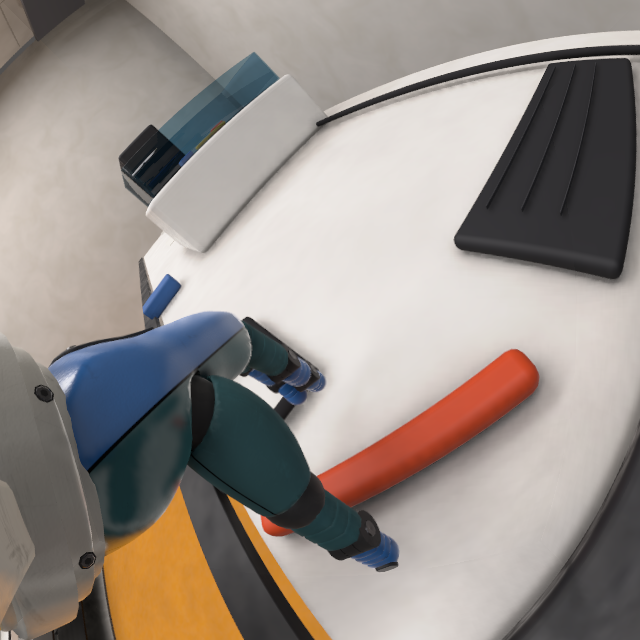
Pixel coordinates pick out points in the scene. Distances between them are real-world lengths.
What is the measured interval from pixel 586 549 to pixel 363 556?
93 millimetres

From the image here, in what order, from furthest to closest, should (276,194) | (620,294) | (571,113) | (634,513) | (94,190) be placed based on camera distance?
(94,190) > (276,194) > (571,113) > (620,294) > (634,513)

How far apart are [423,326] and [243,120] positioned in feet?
2.838

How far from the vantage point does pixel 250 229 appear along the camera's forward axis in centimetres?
72.2

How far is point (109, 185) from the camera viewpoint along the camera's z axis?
3047 mm

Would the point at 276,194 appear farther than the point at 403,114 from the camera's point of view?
Yes

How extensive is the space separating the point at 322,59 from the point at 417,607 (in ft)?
9.957

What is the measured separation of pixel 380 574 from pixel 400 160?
506mm

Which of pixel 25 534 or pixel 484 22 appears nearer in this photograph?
pixel 25 534

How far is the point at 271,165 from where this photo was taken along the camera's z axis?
0.898 meters

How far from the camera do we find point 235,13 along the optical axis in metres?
1.940

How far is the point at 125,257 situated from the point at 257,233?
354.6 cm

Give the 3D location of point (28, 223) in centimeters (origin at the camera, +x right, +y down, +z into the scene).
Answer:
(-338.0, -111.9, 259.9)

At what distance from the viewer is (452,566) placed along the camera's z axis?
13.6cm

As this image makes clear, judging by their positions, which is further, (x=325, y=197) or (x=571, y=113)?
(x=325, y=197)

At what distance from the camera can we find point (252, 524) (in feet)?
3.871

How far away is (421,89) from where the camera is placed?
61.5 centimetres

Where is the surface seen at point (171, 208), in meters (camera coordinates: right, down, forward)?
(-0.401, -0.301, 0.784)

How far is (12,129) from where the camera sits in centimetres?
211.2

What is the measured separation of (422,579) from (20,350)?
209mm

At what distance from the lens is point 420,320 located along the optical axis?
10.20 inches

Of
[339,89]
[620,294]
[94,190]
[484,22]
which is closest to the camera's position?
[620,294]

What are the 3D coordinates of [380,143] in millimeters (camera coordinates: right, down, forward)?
(113, -331, 544)
